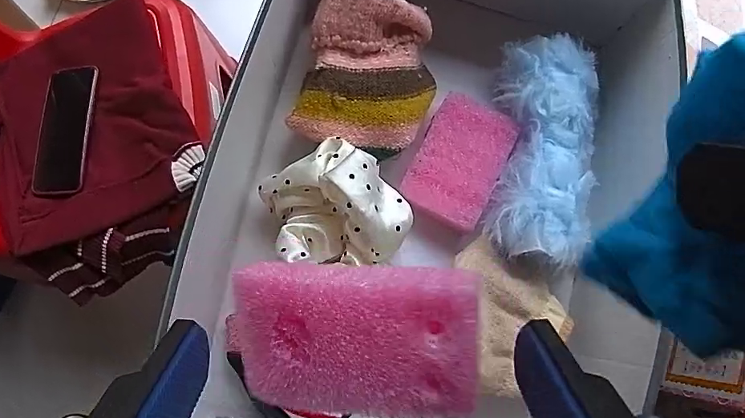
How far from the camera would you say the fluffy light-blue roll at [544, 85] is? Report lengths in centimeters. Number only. 25.1
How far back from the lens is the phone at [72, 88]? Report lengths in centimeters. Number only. 52.2
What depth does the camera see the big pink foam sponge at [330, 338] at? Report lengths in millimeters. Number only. 101
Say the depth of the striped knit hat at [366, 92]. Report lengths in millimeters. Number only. 243
